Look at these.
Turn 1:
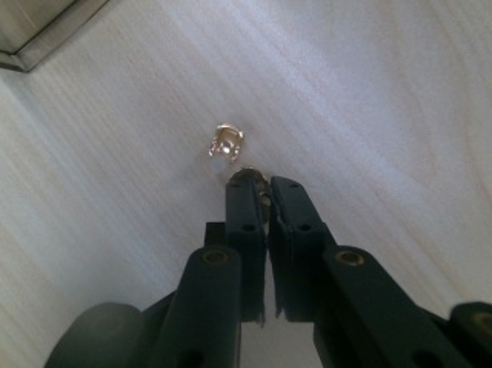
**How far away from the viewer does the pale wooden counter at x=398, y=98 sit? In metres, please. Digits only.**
0.109

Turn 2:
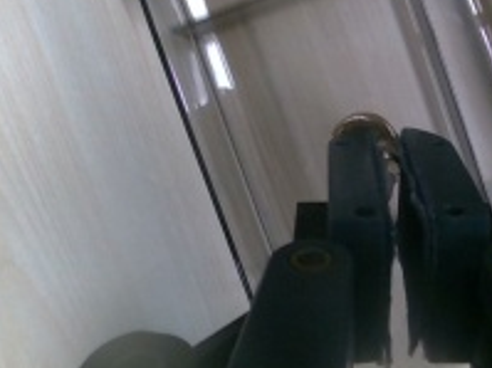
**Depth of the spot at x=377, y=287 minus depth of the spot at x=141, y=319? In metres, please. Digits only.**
-0.104

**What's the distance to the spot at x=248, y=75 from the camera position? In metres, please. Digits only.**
0.160

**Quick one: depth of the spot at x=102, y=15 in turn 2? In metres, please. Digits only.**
0.166

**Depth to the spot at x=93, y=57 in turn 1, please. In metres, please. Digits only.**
0.107

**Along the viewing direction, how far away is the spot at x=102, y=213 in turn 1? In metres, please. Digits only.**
0.117

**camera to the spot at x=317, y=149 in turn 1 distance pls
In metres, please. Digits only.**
0.113

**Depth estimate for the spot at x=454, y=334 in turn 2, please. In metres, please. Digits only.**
0.075

